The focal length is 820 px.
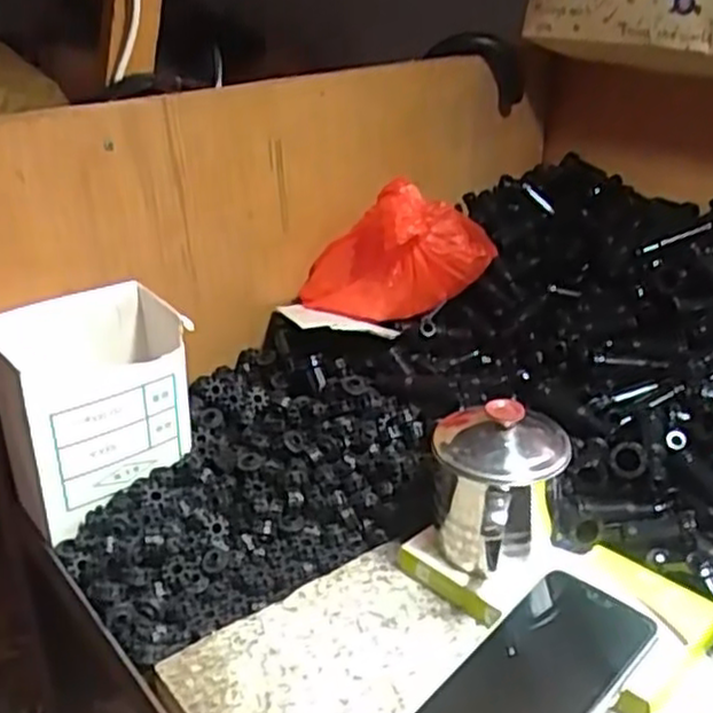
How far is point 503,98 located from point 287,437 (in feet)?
1.328

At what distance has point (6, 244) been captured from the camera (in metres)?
0.558

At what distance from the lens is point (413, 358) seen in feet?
2.227

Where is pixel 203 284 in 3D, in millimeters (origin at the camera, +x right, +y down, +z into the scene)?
(-126, -59, 675)

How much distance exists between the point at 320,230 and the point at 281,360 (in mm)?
117

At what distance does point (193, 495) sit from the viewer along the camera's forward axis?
59.1 cm

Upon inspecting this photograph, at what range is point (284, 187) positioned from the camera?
0.675 meters

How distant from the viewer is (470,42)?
30.71 inches

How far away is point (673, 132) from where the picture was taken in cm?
77.9

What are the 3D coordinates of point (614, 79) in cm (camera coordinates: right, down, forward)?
(25.1, -26.8, 79.0)

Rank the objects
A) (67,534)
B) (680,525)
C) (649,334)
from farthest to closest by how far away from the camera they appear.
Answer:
(649,334) > (67,534) > (680,525)

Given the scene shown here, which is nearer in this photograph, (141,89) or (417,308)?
(141,89)

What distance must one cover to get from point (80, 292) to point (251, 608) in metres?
0.260

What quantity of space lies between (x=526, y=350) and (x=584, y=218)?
0.153 m

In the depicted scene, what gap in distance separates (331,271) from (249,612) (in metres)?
0.302

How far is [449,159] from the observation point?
794mm

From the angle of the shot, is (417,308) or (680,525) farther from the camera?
(417,308)

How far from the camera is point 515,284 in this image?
2.484 feet

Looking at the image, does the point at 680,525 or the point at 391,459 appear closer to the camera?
the point at 680,525

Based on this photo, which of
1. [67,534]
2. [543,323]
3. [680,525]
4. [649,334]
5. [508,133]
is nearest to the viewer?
[680,525]

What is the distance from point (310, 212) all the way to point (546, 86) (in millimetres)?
305

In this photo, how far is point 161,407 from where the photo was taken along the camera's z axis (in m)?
0.589

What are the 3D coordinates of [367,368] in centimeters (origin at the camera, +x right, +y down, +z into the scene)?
(0.9, 1.0, 66.8)
